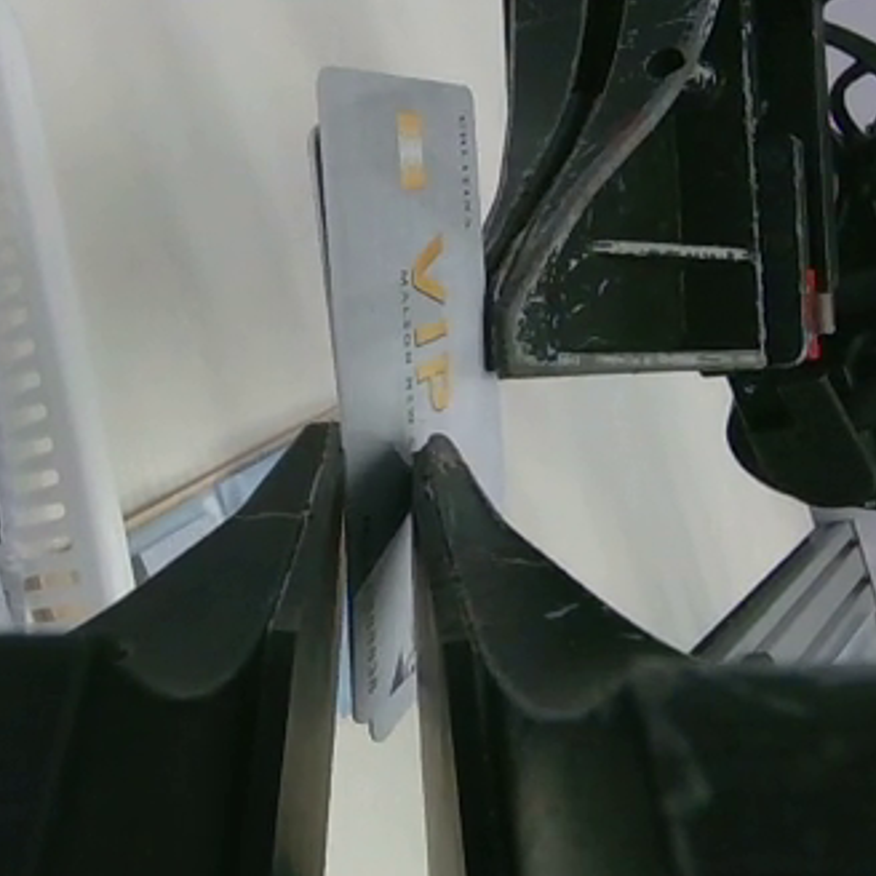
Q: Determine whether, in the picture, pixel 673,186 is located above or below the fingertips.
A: above
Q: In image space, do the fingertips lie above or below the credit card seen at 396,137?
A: below
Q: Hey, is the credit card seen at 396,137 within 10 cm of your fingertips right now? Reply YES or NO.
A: YES
